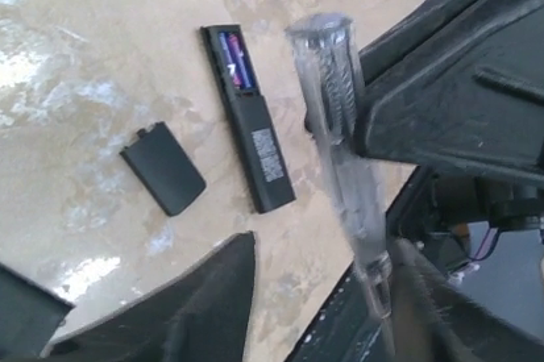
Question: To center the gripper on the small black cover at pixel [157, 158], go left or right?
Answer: left

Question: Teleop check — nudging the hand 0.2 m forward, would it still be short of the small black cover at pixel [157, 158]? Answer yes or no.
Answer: no

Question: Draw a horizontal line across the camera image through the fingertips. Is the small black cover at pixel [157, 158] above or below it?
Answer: above

